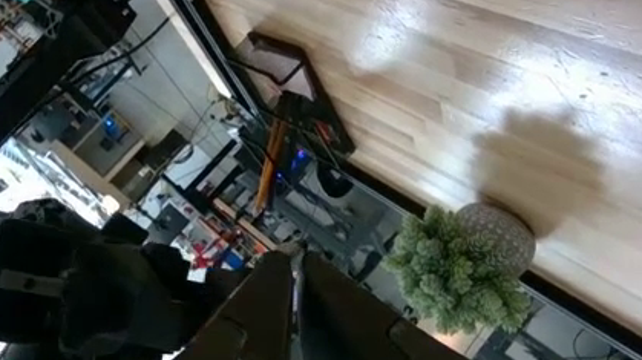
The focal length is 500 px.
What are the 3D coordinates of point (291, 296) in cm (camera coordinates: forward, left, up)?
(8.2, 0.5, -1.9)

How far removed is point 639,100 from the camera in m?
0.326

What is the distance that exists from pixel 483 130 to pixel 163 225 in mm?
4358

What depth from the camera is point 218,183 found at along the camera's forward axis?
14.691 ft

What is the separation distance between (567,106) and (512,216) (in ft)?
0.686

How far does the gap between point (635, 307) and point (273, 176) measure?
17.26 inches

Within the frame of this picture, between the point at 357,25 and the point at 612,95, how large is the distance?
0.715ft

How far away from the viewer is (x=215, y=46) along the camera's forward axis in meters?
0.736

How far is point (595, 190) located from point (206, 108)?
4706mm

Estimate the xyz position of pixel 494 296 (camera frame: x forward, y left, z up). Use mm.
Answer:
(508, -167, -115)

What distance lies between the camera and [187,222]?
437.9cm

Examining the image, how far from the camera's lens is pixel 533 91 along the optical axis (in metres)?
0.382

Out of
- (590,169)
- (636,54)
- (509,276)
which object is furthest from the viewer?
(509,276)

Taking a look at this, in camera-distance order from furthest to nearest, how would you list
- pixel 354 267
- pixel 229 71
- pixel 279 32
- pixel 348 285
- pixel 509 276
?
pixel 354 267
pixel 229 71
pixel 279 32
pixel 509 276
pixel 348 285

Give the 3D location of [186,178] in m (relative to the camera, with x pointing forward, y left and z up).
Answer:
(4.782, 1.339, 0.015)

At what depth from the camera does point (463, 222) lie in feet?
1.833

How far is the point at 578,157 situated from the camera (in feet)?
1.339

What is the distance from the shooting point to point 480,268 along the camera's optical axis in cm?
51.3

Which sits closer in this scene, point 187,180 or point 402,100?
point 402,100

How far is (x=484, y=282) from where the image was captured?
0.515 meters

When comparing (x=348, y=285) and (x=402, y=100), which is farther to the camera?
(x=402, y=100)

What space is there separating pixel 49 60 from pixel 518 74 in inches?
18.85

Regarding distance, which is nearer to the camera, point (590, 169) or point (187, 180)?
point (590, 169)
